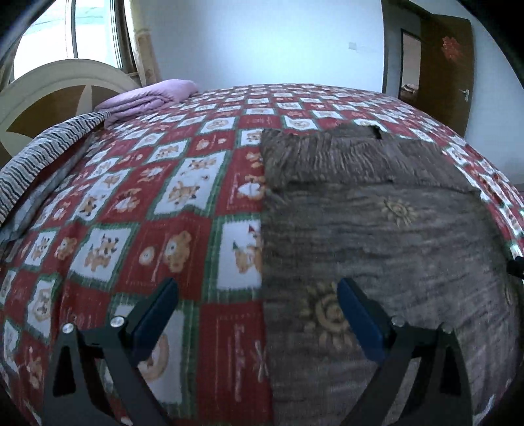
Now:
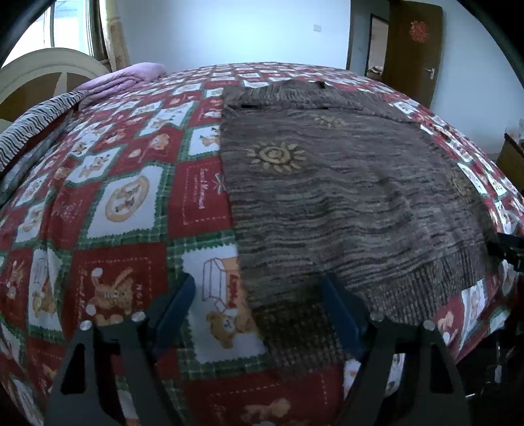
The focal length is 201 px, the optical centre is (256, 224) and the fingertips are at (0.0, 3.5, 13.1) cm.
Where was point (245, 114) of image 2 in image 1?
[294, 199]
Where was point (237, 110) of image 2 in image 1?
[283, 194]
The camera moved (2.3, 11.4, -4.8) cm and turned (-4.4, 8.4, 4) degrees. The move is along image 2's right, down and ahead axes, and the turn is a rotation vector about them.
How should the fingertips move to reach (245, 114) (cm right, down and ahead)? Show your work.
Same point in image 1: (294, 199)
Lens distortion: too large to triangulate
Depth by eye ~ 26.2 cm
Right of the camera ~ -1.5 cm
Down from the camera ~ -16.0 cm
Offset = (right, down, depth) - fingertips = (-1.5, -16.0, 26.2) - (0.0, 3.5, 13.1) = (-1.5, -19.5, 13.1) cm
Would the fingertips close on that exact spot? no
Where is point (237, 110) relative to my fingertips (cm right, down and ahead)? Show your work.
Same point in image 1: (283, 194)
Lens distortion: too large to triangulate
Depth by eye ~ 27.2 cm
Right of the camera ~ -2.8 cm
Down from the camera ~ -17.3 cm
Offset = (right, down, depth) - fingertips = (-2.8, -17.3, 27.2) - (0.0, 3.5, 13.1) = (-2.8, -20.8, 14.1) cm
Would the fingertips close on that exact spot? no
